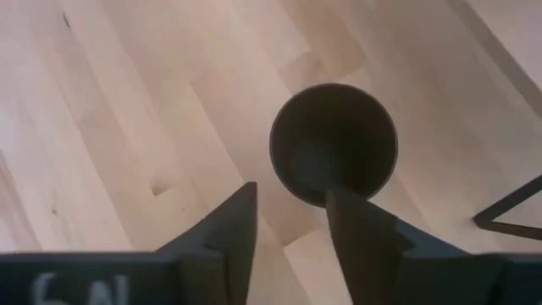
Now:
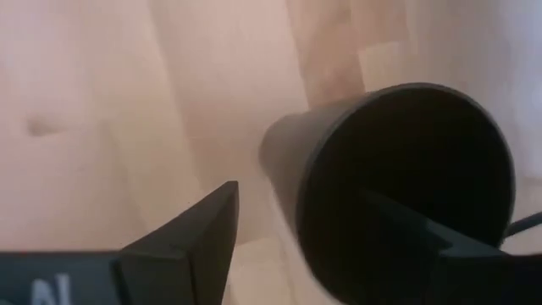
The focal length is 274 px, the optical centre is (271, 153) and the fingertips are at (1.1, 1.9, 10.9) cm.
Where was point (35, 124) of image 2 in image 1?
[155, 188]
